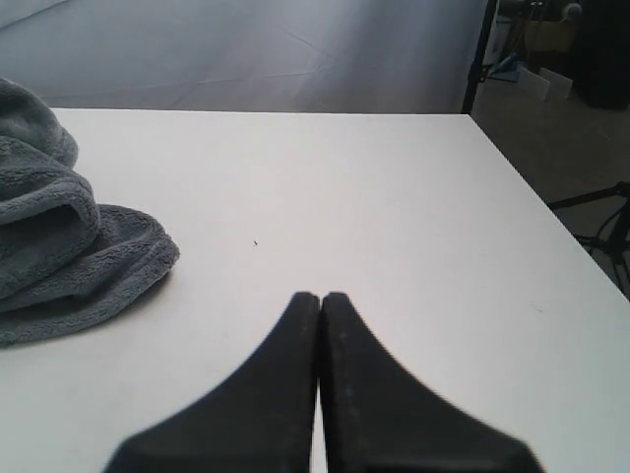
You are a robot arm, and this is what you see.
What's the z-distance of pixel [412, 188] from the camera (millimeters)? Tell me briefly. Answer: Measured from the camera, pixel [412, 188] is 545 millimeters away.
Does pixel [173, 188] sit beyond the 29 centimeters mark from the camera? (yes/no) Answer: yes
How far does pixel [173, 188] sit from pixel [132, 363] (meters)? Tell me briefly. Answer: Pixel [132, 363] and pixel [173, 188] are 0.221 meters apart.
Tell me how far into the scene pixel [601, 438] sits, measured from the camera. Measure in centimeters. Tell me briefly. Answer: Seen from the camera, pixel [601, 438] lies at a depth of 30.4 centimeters.
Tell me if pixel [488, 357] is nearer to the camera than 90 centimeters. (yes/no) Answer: yes
